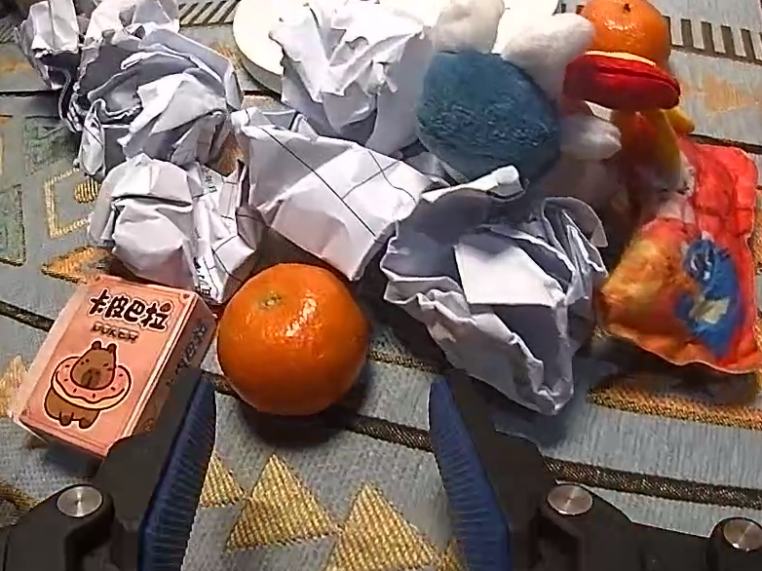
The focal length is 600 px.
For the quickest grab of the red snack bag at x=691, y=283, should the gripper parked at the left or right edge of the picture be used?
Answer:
right
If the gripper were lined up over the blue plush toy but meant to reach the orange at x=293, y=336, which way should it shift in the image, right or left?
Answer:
left
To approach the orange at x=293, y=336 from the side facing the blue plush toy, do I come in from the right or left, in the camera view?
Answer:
right
